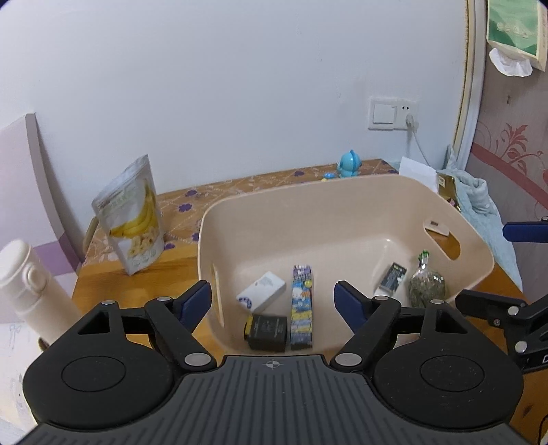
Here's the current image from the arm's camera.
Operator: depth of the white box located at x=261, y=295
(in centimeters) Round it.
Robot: 31 cm
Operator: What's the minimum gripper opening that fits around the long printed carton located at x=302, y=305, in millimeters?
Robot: 24 mm
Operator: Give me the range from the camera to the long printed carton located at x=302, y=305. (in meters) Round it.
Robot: 0.28 m
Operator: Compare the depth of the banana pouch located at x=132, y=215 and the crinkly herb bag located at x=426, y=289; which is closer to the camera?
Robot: The crinkly herb bag
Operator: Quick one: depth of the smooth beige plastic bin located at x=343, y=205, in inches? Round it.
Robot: 14 in
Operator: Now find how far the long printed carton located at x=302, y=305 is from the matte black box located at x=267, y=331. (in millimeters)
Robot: 54 mm
